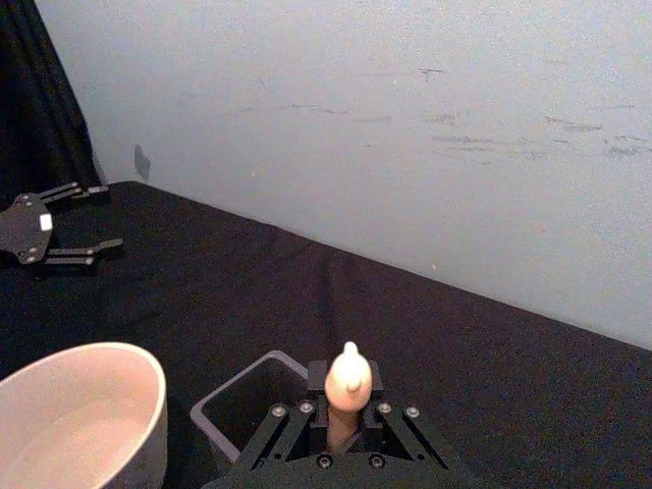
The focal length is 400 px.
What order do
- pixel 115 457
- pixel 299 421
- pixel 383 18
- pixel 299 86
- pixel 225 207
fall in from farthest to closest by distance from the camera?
pixel 225 207 > pixel 299 86 > pixel 383 18 > pixel 115 457 > pixel 299 421

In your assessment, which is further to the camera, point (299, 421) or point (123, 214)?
point (123, 214)

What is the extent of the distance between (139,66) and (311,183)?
37.5cm

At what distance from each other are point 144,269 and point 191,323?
0.484 ft

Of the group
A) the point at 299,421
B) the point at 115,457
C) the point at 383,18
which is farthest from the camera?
the point at 383,18

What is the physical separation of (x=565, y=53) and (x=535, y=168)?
3.55 inches

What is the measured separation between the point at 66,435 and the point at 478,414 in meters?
0.306

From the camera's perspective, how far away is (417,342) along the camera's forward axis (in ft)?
1.210

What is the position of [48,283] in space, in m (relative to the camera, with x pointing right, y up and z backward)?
(-0.353, -0.050, -0.509)

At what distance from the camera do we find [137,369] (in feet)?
0.947

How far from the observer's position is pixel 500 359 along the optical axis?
1.127 feet

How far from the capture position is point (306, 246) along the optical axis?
0.535 meters

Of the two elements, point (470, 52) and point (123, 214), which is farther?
point (123, 214)

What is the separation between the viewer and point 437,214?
0.421m

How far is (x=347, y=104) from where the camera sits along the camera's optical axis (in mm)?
431

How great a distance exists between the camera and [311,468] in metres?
0.096

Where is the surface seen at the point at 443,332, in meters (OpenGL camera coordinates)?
(0.113, -0.083, -0.377)

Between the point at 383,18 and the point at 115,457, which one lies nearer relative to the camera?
the point at 115,457

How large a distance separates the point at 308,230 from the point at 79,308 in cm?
29.4

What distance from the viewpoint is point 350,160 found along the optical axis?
1.518 ft

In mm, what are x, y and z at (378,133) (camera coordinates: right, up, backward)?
(58, 117, -424)

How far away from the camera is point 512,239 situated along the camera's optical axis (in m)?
0.382

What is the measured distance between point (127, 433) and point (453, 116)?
1.230 feet
